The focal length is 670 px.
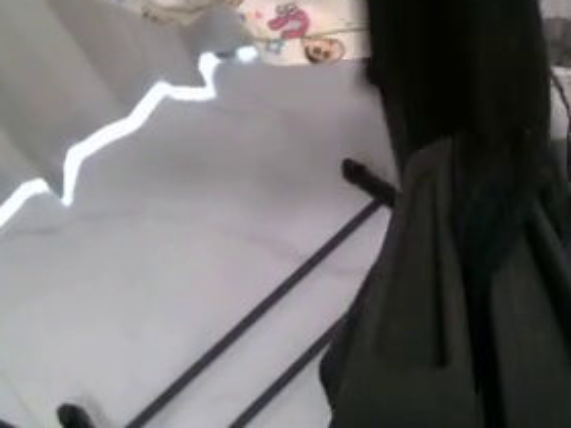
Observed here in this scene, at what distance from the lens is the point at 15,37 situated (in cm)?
146.2

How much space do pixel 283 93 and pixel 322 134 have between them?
18.2 centimetres

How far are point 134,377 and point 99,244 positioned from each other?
0.341 metres

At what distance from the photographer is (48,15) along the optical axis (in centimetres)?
147.3

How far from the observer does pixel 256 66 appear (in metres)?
1.743

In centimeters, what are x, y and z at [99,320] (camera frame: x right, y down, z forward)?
(-36.2, 21.0, 141.6)

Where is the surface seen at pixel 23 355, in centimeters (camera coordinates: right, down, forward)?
(-50.3, 27.4, 141.7)

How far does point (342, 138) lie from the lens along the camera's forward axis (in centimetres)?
152.8

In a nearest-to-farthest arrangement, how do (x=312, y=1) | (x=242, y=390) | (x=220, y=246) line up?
(x=312, y=1) → (x=242, y=390) → (x=220, y=246)

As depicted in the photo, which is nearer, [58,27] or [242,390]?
[242,390]

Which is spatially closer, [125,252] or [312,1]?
[312,1]

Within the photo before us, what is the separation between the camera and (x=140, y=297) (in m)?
1.422

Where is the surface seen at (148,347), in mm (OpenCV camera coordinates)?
(-255, 253, 1349)

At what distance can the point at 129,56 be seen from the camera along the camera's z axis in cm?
165.1

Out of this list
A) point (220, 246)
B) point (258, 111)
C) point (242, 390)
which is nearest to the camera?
point (242, 390)

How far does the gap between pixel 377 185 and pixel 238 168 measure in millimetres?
342

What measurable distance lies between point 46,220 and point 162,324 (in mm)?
436

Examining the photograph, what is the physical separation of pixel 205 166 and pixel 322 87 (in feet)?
1.130

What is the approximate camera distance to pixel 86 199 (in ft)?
5.319

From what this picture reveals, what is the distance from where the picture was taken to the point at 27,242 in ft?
5.206

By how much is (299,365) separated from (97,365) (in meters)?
0.401

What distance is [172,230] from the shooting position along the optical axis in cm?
150.4

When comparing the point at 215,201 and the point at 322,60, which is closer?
the point at 322,60
